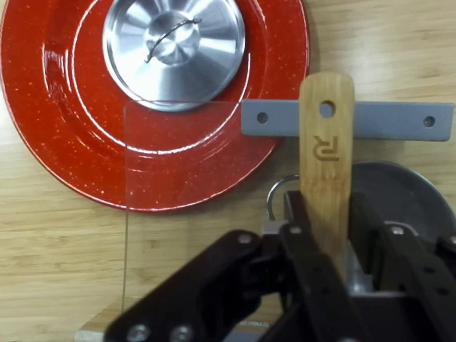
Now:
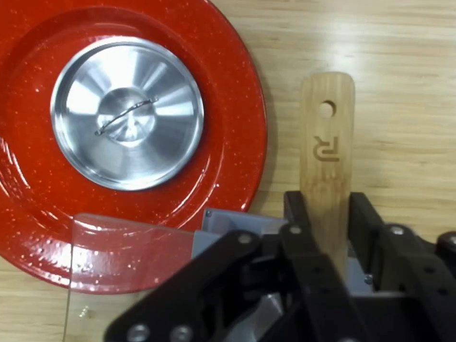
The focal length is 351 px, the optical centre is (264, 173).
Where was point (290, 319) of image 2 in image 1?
on the gripper
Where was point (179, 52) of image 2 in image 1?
out of view
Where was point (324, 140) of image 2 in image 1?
moved
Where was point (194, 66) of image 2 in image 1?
out of view
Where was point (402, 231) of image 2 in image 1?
on the gripper
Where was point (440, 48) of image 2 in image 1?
out of view
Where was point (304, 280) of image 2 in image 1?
on the gripper
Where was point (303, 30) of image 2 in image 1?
out of view
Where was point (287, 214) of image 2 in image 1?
on the gripper
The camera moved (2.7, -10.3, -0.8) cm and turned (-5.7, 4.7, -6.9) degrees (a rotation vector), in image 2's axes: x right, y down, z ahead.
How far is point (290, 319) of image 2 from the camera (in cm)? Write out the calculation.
In image 1: it moves with the camera, so can't triangulate
Estimated depth ~ 8.8 cm
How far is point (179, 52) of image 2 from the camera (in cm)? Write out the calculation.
In image 1: out of view, so can't triangulate
Estimated depth ~ 28.0 cm
